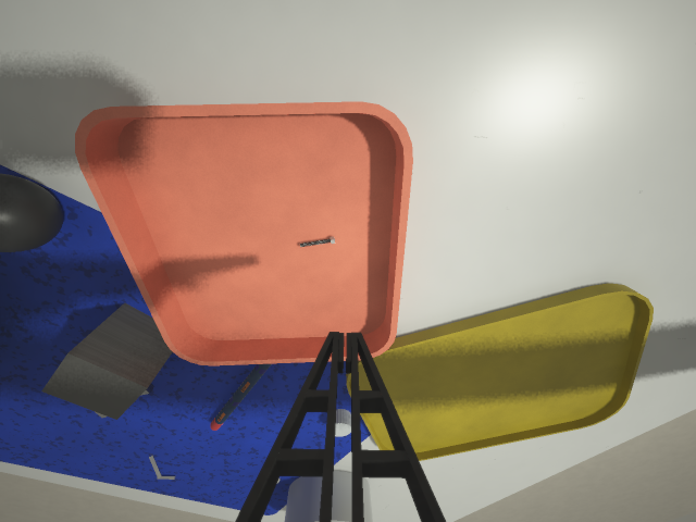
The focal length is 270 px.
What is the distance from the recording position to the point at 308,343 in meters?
0.22

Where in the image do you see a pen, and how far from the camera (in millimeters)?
(239, 395), 248 millimeters

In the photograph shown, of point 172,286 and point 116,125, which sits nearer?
point 116,125

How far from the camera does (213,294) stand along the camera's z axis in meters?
0.20

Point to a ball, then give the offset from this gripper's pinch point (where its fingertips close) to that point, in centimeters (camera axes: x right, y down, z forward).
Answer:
[26, 214], offset (-16.8, -5.6, 3.1)

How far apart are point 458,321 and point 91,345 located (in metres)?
0.27

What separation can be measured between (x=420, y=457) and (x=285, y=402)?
0.594 feet

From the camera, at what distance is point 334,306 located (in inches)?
8.23

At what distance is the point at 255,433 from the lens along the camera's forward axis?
0.972 ft

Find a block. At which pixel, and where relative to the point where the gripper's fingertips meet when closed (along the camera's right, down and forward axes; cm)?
(111, 363), offset (-15.4, 3.6, 6.5)

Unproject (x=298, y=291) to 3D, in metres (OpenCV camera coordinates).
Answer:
(-0.038, 0.024, 0.201)

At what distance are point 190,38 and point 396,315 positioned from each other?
194 mm

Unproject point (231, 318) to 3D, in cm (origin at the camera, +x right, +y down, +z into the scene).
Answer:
(-9.3, 4.6, 21.2)

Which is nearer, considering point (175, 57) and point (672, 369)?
point (175, 57)

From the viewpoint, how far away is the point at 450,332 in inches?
8.59

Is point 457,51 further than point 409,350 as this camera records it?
No

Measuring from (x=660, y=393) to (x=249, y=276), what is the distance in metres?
0.44

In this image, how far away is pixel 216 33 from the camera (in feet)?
0.43

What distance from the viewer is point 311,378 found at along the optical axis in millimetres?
87

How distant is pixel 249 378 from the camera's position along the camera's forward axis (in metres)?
0.24

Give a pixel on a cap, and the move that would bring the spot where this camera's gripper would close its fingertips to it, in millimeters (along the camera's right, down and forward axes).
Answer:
(343, 422), offset (-4, 131, 159)

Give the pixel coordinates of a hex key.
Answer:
(158, 471)

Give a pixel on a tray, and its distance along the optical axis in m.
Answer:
(250, 219), 0.172 m
